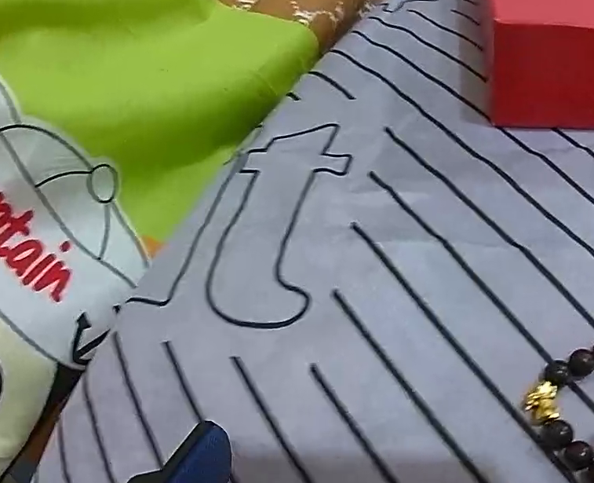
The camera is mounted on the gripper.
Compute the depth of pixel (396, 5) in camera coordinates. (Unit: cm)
It's about 27.1 cm away.
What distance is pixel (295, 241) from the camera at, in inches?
Its depth is about 6.6 in.
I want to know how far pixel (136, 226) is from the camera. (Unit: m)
About 0.219 m from the camera.
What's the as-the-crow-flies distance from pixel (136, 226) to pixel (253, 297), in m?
My estimate is 0.090 m.
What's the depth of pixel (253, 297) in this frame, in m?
The depth is 0.158 m.
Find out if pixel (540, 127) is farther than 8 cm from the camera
yes
